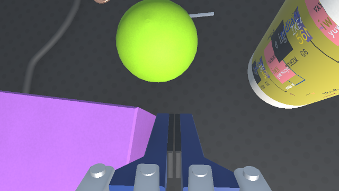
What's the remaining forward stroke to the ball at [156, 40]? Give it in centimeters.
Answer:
In the pointing direction, the distance still to close between the jaws and the ball at [156, 40] is 3.3 cm.
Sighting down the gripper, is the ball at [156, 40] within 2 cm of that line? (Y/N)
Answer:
N
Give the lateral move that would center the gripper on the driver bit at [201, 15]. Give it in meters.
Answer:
Measured left/right from the fingertips, the driver bit at [201, 15] sits 0.022 m right.
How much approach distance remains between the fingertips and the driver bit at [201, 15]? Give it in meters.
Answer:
The fingertips would draw level with the driver bit at [201, 15] after a forward move of 0.097 m.
